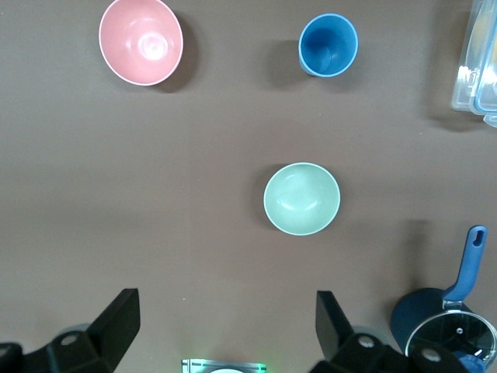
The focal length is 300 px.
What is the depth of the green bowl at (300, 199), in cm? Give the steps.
True size ≈ 13.8 cm
Edges: (263, 199), (340, 199)
Size in the image = 340 - 263 = 77 px
Depth = focal length * true size / size in the image = 300 * 13.8 / 77 = 53.8 cm
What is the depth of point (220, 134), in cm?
56.3
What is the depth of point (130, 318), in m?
0.14
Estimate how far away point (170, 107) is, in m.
0.55
